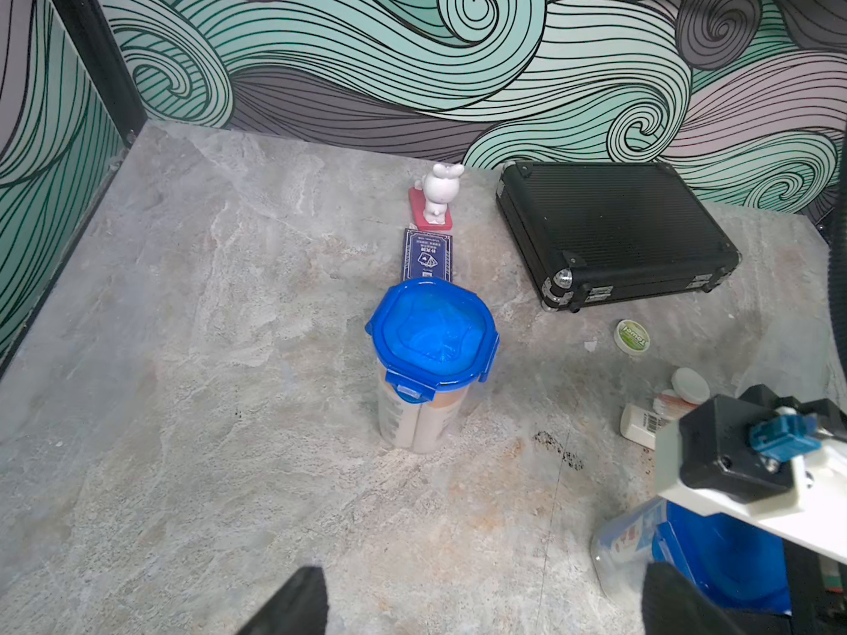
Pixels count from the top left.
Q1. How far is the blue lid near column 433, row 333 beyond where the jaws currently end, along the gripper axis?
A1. approximately 188 millimeters

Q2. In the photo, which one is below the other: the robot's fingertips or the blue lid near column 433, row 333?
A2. the robot's fingertips

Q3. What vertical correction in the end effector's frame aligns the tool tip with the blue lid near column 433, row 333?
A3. down 28 millimeters

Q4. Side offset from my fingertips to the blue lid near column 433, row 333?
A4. left 33 millimeters

